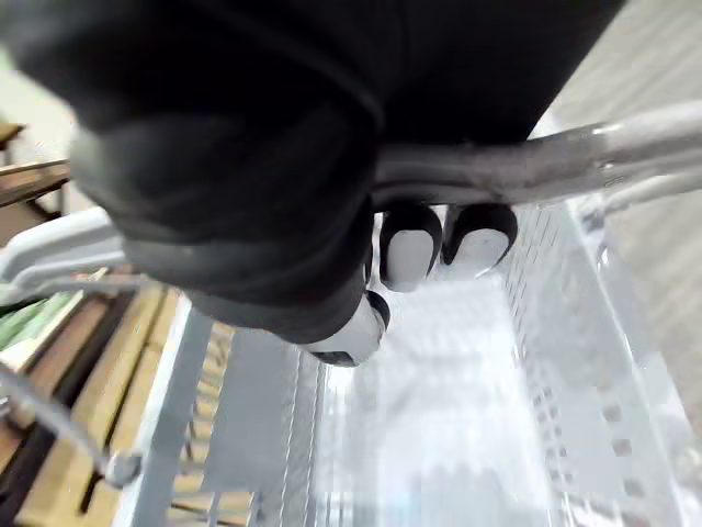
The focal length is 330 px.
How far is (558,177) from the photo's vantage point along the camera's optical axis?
74 millimetres

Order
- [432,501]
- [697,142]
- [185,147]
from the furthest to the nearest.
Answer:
1. [432,501]
2. [697,142]
3. [185,147]

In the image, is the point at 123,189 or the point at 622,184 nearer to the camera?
the point at 123,189

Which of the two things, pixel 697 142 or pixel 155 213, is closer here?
pixel 155 213

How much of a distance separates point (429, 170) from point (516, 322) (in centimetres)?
30.5

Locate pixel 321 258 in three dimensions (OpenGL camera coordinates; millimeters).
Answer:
(-4, 3, -63)

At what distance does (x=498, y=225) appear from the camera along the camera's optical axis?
90 millimetres

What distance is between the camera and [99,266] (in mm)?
91

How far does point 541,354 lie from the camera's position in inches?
10.99

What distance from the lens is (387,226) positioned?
0.305 ft

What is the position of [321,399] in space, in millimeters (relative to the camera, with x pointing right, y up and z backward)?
(-24, -145, -391)

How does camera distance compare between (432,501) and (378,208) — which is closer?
(378,208)

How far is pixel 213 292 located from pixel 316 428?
35.6 cm

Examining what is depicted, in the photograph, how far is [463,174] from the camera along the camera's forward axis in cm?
7.8

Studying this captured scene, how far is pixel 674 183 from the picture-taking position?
15.9 cm

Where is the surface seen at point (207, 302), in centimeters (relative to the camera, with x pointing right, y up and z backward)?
(-2.6, -0.5, -6.5)

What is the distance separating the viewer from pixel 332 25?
42 mm

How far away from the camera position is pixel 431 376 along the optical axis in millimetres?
362

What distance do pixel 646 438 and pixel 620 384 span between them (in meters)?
0.026

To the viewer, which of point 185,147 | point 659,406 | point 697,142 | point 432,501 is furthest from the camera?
point 432,501

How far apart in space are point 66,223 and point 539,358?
32.3 centimetres

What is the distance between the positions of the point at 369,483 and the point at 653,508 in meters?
0.254

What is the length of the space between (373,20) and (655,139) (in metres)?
0.068
